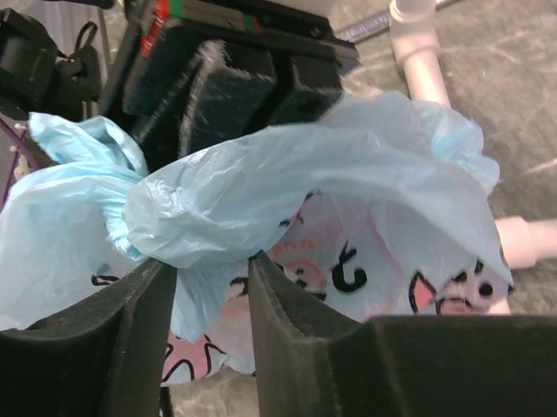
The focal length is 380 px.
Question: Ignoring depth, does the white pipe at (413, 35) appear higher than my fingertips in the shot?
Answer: yes

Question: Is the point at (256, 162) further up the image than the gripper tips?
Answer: yes

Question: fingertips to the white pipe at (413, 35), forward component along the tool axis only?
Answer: 219 mm

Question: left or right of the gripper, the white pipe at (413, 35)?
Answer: right

